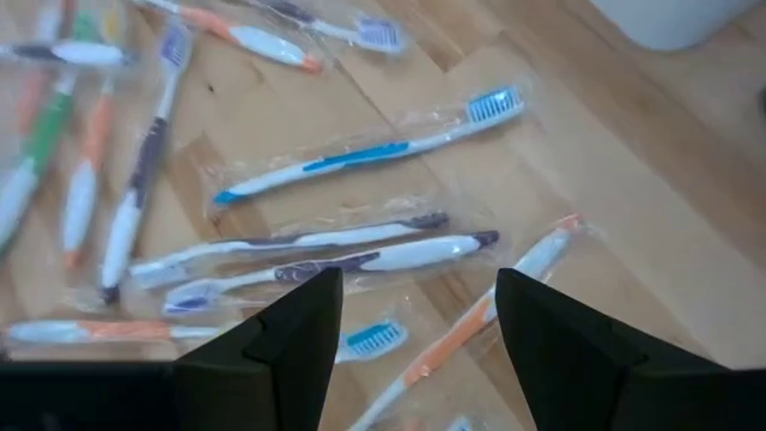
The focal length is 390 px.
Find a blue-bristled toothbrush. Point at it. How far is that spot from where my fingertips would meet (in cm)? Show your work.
Where the fingertips would meet: at (421, 283), depth ≈ 10.9 cm
Blue-bristled toothbrush: at (176, 46), depth ≈ 25.2 cm
Ahead = object depth − fingertip depth = 25.2 − 10.9 = 14.3 cm
Right of the fingertips ≈ -14.6 cm
Down from the fingertips ≈ -13.0 cm
Total distance = √(ahead² + right² + down²) = √(14.3² + (-14.6)² + (-13.0)²) = 24.2 cm
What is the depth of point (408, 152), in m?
0.219
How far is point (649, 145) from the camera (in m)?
0.200
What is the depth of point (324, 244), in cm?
21.0
